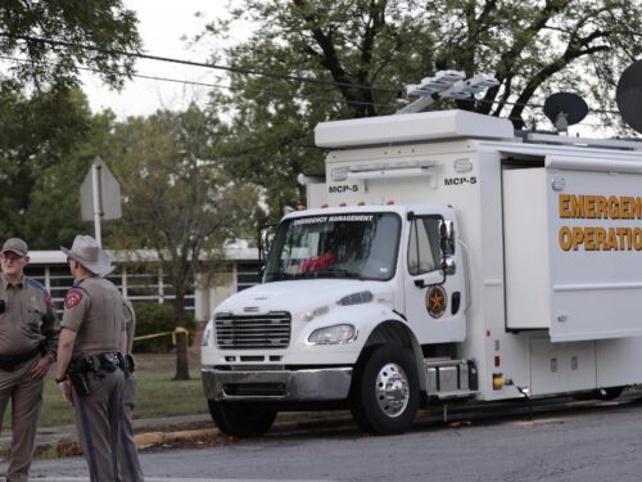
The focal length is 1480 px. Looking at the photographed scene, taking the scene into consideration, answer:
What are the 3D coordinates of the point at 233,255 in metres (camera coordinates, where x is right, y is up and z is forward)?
(-2.51, -0.40, 42.19)

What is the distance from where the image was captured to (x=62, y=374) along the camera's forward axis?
10.1m

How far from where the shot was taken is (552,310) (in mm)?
17136

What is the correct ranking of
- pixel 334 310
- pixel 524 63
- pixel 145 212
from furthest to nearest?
1. pixel 145 212
2. pixel 524 63
3. pixel 334 310

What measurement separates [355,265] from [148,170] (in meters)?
18.4

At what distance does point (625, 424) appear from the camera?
52.6 feet

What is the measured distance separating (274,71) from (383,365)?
9.98 meters

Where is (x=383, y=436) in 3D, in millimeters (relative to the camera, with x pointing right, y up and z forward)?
(660, -2070, 15707)

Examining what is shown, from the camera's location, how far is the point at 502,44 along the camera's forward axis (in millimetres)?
24038

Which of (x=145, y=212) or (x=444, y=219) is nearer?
(x=444, y=219)

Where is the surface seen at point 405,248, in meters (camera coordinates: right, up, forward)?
(0.93, -0.09, 16.47)

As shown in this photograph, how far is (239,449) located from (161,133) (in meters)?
24.8

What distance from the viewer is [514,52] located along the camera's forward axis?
956 inches

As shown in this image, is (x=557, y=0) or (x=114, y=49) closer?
(x=114, y=49)

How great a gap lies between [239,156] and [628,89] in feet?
23.6

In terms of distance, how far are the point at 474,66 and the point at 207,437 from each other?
33.4 feet

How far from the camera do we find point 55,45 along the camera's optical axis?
64.5 ft

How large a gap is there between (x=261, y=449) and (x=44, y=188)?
186ft

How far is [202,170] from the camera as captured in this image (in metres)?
34.7

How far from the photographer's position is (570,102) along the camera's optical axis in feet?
70.8

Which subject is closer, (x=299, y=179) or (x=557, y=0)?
(x=299, y=179)

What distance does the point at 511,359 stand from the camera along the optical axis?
56.9ft

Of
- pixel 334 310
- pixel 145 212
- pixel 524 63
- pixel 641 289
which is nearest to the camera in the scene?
pixel 334 310
